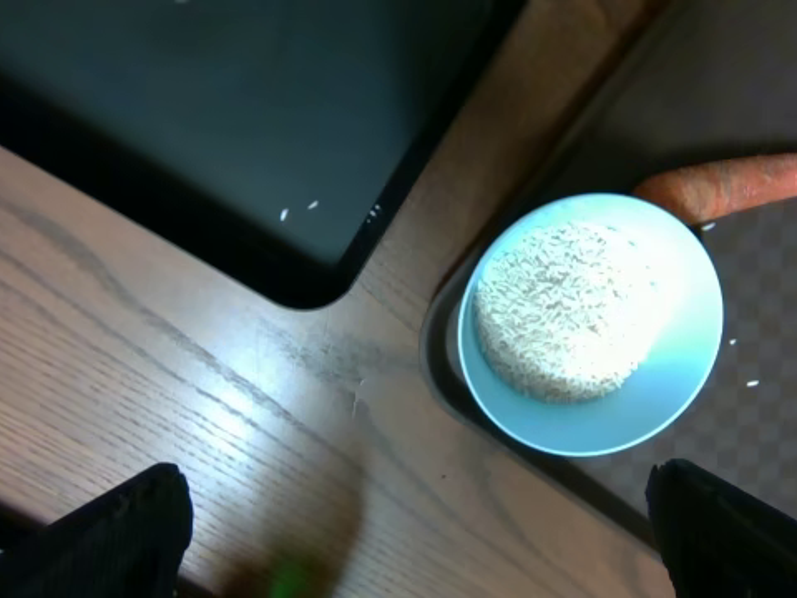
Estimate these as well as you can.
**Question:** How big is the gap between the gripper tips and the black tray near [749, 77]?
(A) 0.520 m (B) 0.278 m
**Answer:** B

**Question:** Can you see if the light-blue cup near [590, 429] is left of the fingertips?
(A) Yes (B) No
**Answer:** B

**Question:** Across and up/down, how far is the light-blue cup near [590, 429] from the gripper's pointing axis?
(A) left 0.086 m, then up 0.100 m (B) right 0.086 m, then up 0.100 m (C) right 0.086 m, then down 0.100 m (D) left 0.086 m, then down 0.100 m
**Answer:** C

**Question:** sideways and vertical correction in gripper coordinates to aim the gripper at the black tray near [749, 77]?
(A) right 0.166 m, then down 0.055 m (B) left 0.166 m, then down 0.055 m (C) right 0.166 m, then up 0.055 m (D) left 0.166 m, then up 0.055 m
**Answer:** C

